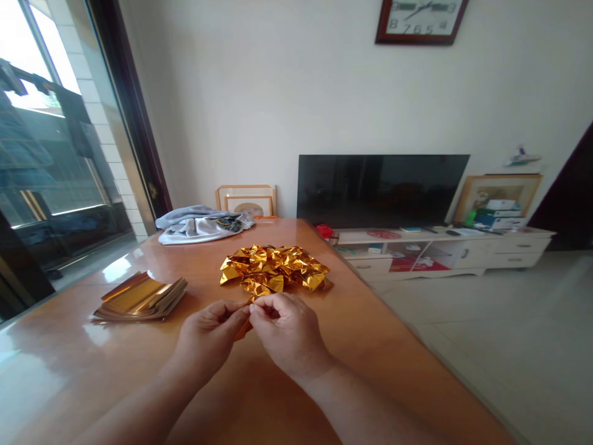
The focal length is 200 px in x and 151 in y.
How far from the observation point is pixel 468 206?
80.72 inches

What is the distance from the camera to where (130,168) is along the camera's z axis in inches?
45.44

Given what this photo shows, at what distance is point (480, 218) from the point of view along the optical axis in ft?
6.61

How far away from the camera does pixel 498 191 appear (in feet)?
7.23

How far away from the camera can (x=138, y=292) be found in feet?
1.36

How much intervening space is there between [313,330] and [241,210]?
5.035 ft

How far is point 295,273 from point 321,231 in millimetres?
1041

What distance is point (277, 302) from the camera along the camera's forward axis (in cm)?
26.5

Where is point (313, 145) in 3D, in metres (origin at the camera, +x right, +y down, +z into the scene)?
(0.104, -0.680, 1.354)

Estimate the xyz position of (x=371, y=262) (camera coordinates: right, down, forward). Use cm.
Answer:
(58.8, 42.0, 162.5)

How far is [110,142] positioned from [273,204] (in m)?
1.17

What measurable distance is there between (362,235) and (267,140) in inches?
46.93

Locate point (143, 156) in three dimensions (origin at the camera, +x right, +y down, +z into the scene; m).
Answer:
(-0.942, -0.538, 1.142)

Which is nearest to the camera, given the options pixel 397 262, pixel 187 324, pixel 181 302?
pixel 187 324

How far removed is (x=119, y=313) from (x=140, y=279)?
110 mm

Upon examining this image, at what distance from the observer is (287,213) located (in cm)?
159.0

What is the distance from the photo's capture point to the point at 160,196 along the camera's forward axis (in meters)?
1.30

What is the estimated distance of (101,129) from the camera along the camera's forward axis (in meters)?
1.08

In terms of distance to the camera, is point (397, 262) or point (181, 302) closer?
point (181, 302)

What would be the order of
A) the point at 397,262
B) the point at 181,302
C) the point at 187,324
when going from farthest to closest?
the point at 397,262 > the point at 181,302 > the point at 187,324

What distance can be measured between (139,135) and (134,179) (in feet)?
1.12
